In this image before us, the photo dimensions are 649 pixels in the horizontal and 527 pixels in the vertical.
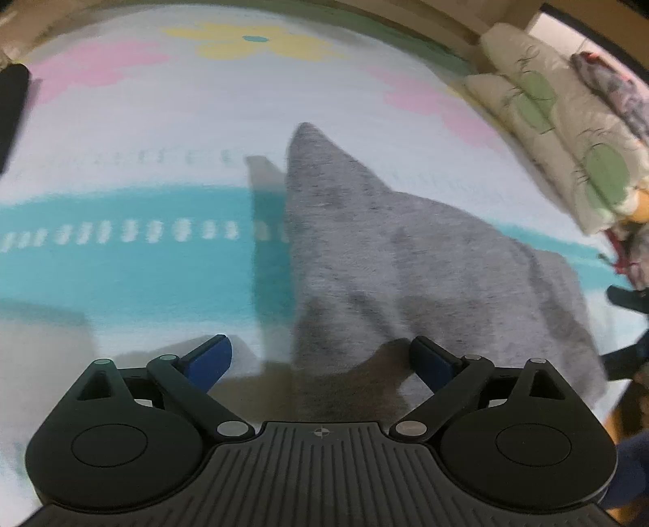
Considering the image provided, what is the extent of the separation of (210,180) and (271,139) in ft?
0.263

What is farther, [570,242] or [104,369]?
[570,242]

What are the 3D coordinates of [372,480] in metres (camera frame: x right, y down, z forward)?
(0.010, 0.039, 0.047)

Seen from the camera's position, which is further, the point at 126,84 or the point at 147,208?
the point at 126,84

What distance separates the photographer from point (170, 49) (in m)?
0.335

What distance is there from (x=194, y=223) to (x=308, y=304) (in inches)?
3.95

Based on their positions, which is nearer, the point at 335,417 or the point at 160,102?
the point at 335,417

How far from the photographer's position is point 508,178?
1.338ft

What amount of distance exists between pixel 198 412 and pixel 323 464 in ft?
0.117

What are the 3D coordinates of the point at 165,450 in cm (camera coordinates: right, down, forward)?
(-3.3, 3.8, 5.0)

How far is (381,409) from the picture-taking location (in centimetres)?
13.4

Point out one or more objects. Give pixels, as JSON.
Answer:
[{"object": "grey pants", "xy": [405, 260]}]

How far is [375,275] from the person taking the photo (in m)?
0.167

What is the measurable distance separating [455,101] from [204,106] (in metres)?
0.553

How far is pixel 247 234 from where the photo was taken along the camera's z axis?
0.195 metres

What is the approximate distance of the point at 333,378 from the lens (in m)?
0.134

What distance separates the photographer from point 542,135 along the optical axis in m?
0.492

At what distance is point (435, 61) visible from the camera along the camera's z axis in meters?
0.753
